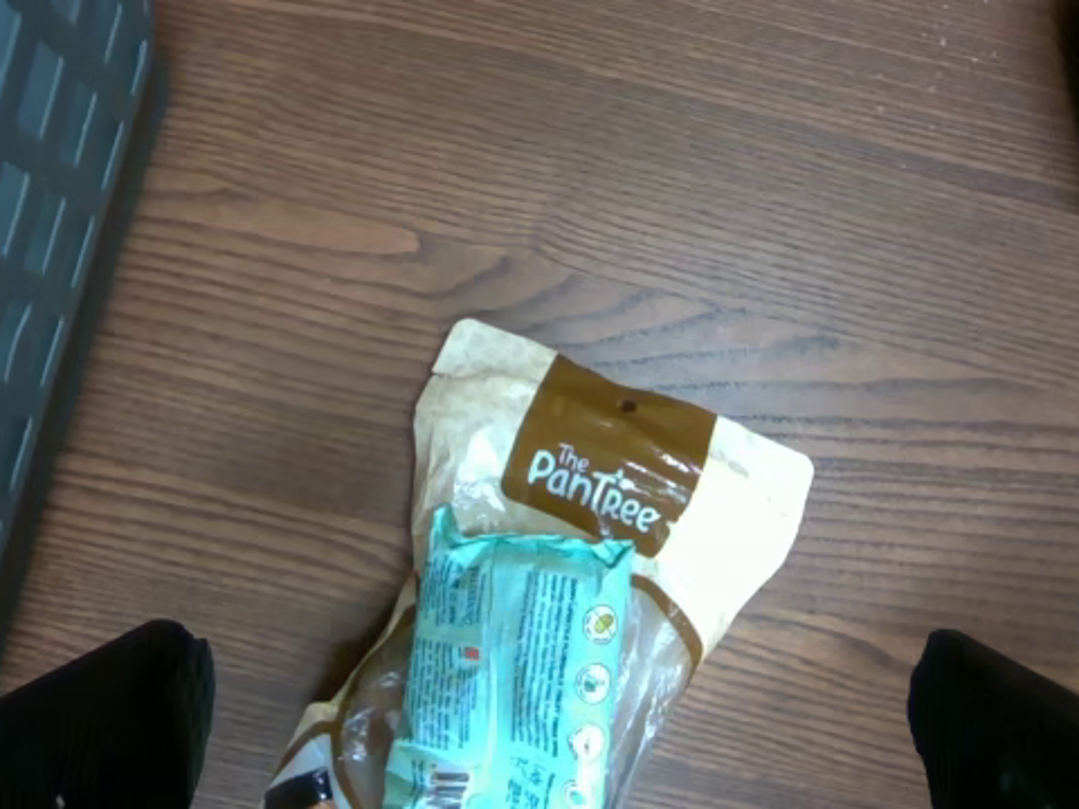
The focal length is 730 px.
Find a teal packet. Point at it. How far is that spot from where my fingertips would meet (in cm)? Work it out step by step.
Where the fingertips would meet: pixel (542, 665), depth ≈ 9.5 cm
Teal packet: pixel (504, 733), depth ≈ 24.5 cm
Ahead = object depth - fingertip depth = 24.5 - 9.5 = 15.0 cm
Right of the fingertips ≈ -1.4 cm
Down from the fingertips ≈ 7.6 cm
Total distance = √(ahead² + right² + down²) = √(15.0² + (-1.4)² + 7.6²) = 16.9 cm
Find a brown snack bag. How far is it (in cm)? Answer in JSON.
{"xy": [563, 452], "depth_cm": 27.1}
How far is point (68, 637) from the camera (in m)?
0.29
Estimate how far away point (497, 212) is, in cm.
31.2
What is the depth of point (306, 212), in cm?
30.7
